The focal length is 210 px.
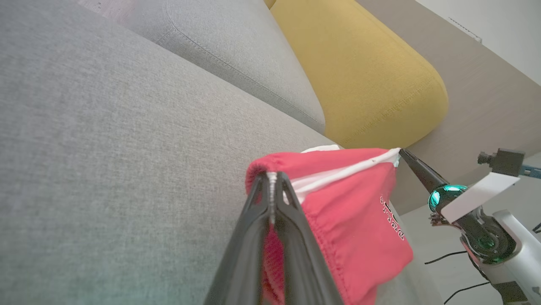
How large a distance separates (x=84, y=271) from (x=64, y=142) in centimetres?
6.7

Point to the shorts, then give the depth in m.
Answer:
[350,220], 0.146 m

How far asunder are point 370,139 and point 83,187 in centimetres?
75.0

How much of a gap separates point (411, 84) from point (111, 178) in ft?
2.46

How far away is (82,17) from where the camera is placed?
0.16 m

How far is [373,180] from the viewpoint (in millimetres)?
186

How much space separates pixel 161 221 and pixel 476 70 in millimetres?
1096

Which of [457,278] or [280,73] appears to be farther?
[457,278]

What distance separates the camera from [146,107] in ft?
0.51

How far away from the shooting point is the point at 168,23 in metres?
0.36

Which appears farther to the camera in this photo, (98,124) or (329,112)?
(329,112)

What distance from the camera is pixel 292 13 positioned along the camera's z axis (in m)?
1.10

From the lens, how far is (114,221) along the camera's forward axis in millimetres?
101

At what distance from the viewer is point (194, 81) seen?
223mm

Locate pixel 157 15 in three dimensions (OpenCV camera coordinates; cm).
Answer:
(-20.6, -26.7, 36.4)

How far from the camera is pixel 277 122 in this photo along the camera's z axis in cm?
33.5

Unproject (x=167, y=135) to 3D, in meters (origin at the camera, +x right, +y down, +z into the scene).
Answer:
(-0.077, -0.020, 0.154)

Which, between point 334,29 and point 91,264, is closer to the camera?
point 91,264
